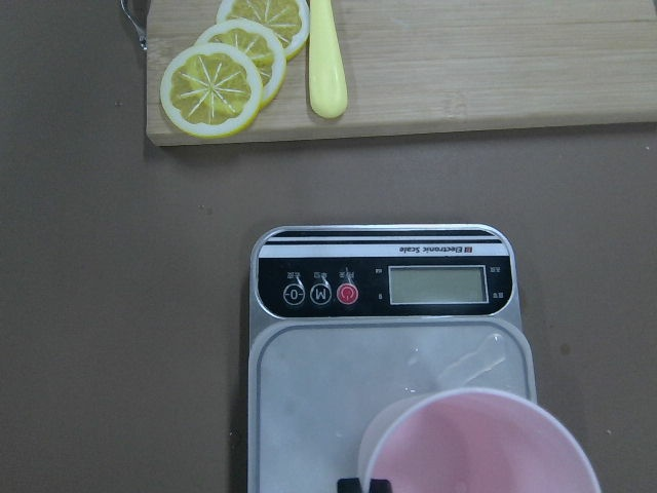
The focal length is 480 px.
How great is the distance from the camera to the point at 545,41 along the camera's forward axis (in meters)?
0.303

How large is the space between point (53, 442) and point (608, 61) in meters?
0.400

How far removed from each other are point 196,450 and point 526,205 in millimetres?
241

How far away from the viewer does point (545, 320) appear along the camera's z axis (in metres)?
0.284

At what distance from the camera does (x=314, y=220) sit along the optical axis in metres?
0.290

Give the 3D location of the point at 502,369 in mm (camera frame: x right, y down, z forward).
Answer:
(87, 60, 240)

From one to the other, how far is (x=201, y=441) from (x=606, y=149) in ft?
1.000

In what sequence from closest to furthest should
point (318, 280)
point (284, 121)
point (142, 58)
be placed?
point (318, 280) → point (284, 121) → point (142, 58)

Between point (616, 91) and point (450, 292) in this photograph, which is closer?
point (450, 292)

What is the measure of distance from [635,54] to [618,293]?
15.4 cm

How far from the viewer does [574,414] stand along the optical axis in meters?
0.274

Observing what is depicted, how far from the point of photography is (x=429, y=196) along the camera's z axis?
0.296m

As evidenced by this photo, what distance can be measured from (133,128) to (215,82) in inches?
2.45

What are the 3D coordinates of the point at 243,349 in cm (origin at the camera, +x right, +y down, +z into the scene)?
(-4.9, 5.7, 27.2)

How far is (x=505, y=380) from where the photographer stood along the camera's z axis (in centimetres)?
23.9

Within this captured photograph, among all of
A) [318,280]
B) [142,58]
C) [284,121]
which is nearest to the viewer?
[318,280]

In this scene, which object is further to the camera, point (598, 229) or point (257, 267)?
point (598, 229)

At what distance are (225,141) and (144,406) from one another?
0.524 feet

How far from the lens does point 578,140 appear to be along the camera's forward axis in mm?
308

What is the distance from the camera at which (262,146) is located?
0.298m

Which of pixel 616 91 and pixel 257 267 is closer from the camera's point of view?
pixel 257 267

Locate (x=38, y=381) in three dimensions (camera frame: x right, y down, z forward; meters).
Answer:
(-0.162, 0.074, 0.265)

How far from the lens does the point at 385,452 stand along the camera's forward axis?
0.228 metres
